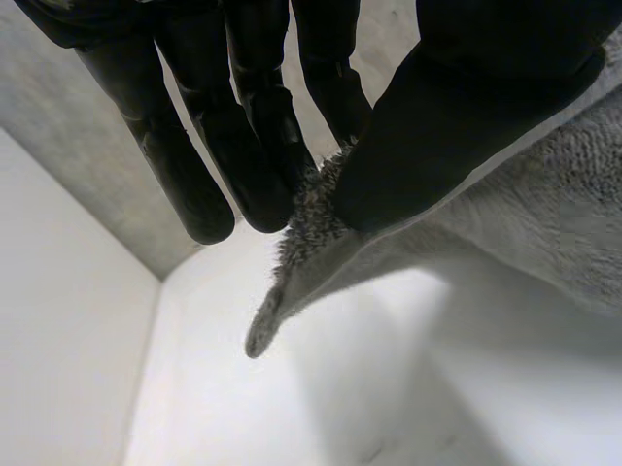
Of the spot at <61, 207> and the spot at <111, 424>, the one sitting further away is the spot at <61, 207>.
Of the spot at <162, 377> and the spot at <398, 51>, the one sitting further away is the spot at <398, 51>.
Of the spot at <489, 422> and the spot at <380, 405>, the one sitting further away is the spot at <380, 405>.
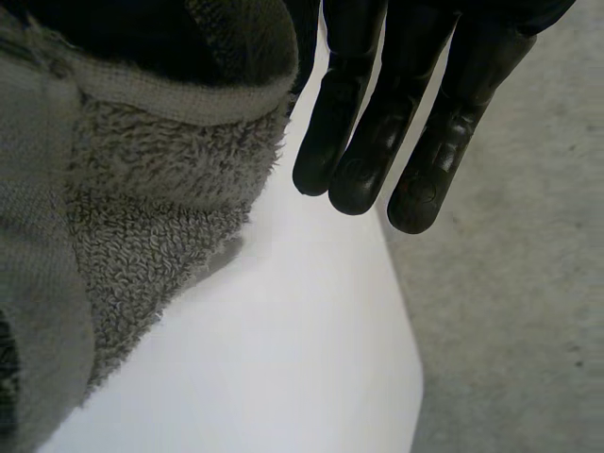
Of the spot at <557, 117> and the spot at <429, 249>, the one sitting further away is the spot at <429, 249>.
Of the spot at <340, 389> and the spot at <279, 323>, the one sitting further away is the spot at <340, 389>.
Of the spot at <273, 276> and the spot at <450, 260>, the one sitting further away is the spot at <450, 260>.
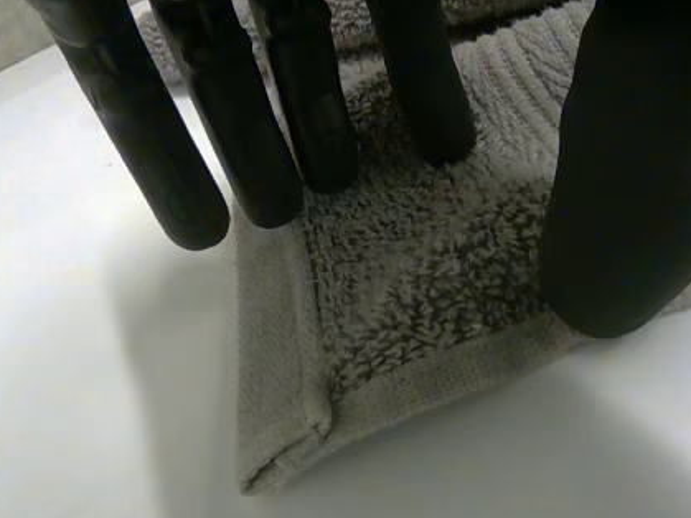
Of the spot at <5, 271> and the spot at <73, 380>, the one sitting further away is the spot at <5, 271>.
Of the spot at <101, 233> and the spot at <45, 370>, the one sitting further away is the spot at <101, 233>.
Of the spot at <81, 226> and the spot at <45, 469>, the one sitting further away is the spot at <81, 226>.
